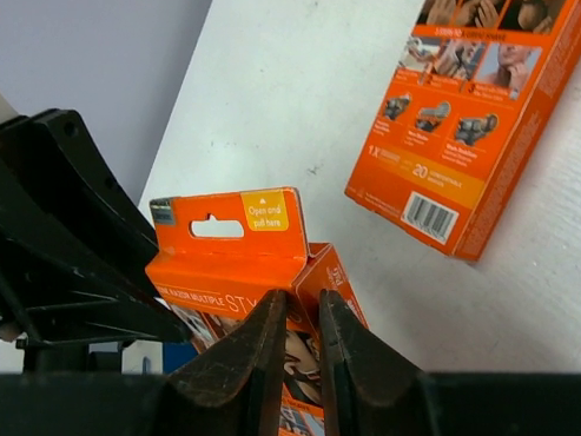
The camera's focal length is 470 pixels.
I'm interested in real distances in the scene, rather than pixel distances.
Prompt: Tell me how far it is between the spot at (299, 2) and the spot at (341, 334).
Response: 43.6 centimetres

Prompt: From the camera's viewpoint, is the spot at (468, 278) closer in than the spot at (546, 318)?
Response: no

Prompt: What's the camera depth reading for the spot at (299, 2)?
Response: 46.5 centimetres

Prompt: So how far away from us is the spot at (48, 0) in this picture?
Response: 61.9 centimetres

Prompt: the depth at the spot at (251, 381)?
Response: 7.5 centimetres

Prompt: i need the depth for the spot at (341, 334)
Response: 10.0 centimetres

